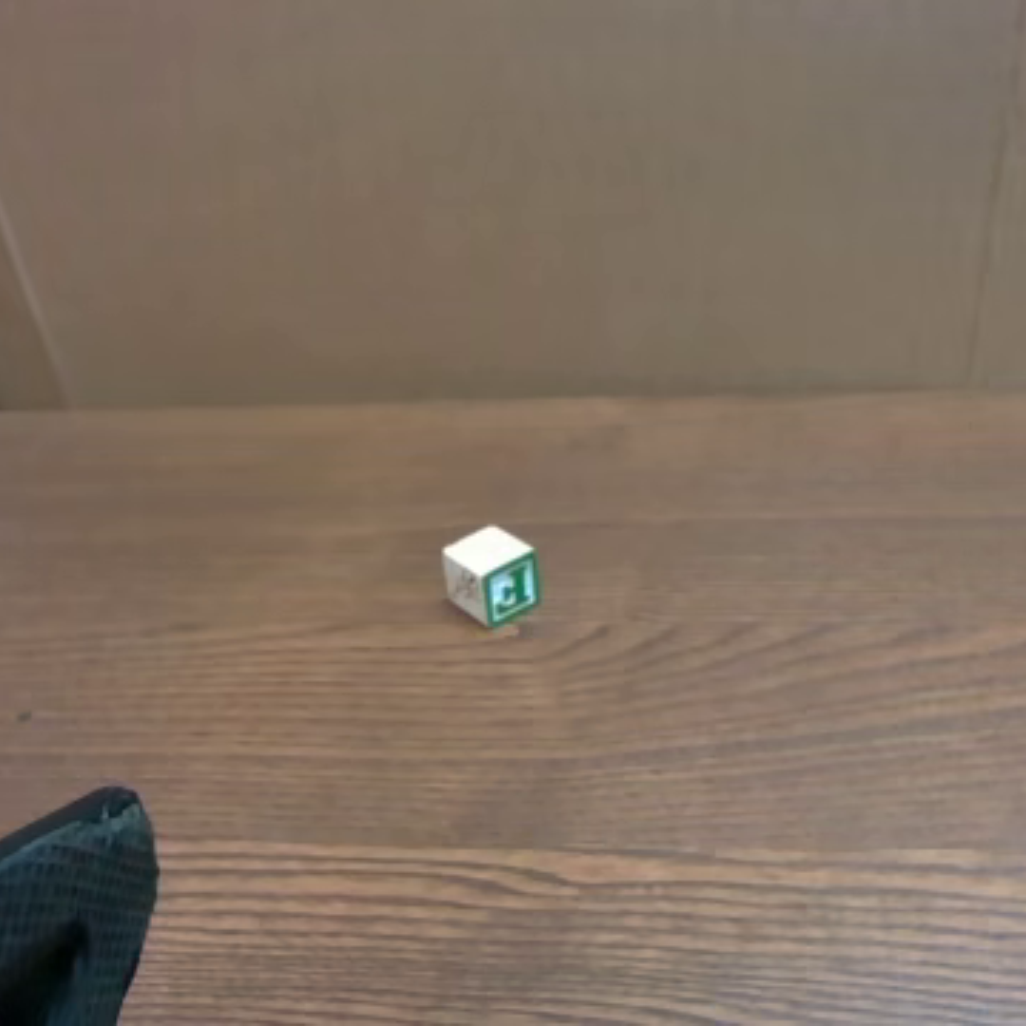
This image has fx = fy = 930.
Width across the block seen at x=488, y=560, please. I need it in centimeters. Approximately 4 cm.
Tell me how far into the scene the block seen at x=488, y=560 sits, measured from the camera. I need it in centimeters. It's about 40 cm away.
